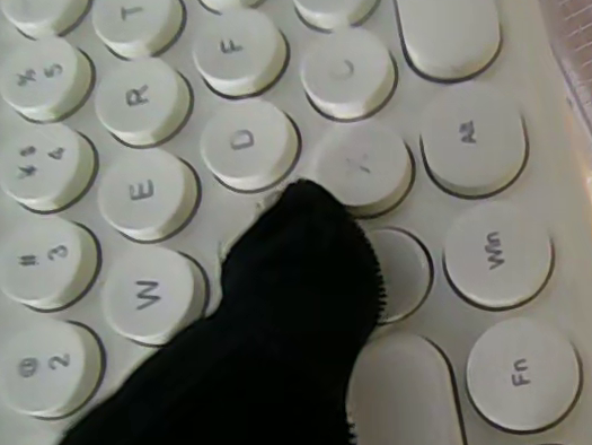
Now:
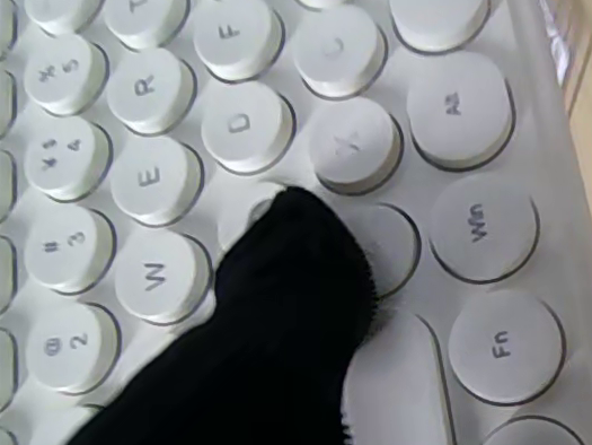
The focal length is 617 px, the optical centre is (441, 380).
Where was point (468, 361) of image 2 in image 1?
moved
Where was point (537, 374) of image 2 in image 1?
moved
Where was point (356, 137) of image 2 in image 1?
moved
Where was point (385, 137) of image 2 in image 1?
moved
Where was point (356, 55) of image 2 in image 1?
moved
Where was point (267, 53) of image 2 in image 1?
moved
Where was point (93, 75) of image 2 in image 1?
moved
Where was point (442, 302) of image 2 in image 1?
moved
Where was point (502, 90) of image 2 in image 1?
moved
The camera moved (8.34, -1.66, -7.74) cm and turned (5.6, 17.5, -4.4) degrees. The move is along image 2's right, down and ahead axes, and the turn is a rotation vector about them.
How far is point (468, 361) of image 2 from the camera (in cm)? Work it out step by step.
Same point in image 1: it moved, so can't triangulate
Depth by eye ≈ 9.9 cm
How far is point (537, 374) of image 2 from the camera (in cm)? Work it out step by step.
Same point in image 1: it moved, so can't triangulate
Depth by eye ≈ 9.6 cm
